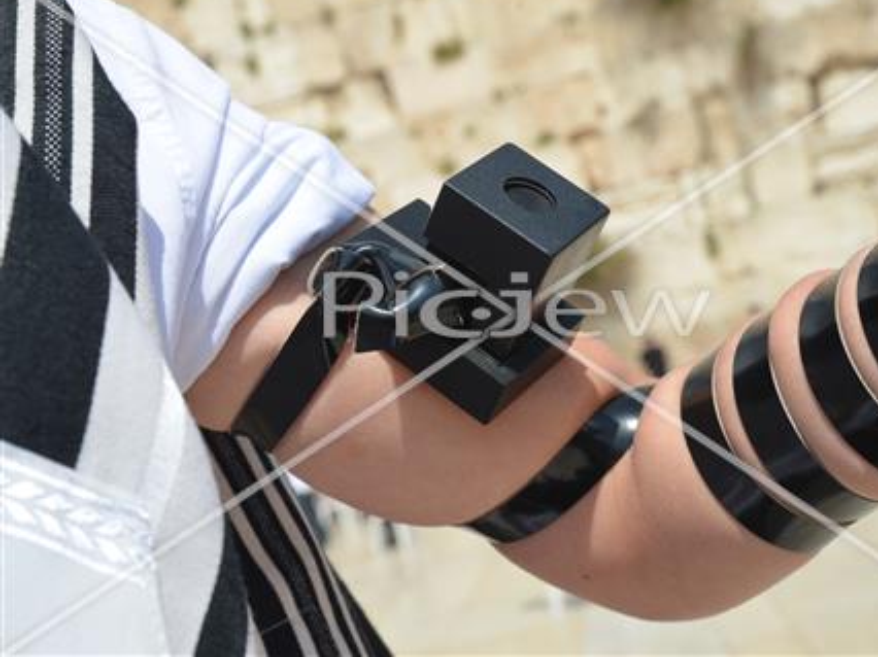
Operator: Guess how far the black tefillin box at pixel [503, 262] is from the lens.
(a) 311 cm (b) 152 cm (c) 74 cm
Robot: (c) 74 cm
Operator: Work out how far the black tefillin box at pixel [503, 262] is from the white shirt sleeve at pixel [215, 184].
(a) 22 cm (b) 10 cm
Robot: (b) 10 cm
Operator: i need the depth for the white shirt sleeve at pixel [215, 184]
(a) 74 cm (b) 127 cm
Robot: (a) 74 cm
